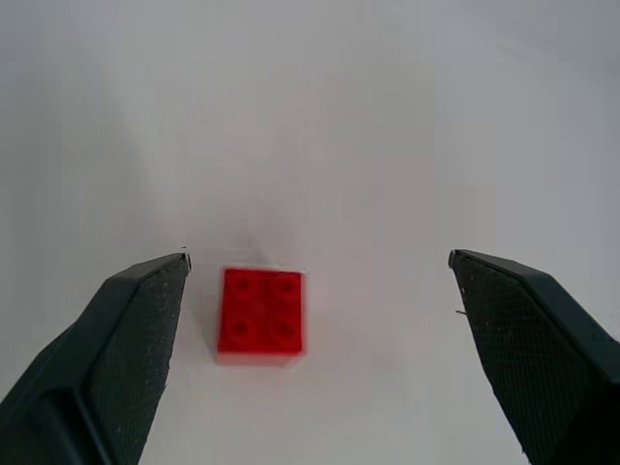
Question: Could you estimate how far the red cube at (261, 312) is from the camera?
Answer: Maybe 0.138 meters.

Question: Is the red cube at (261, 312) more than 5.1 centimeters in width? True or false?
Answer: false

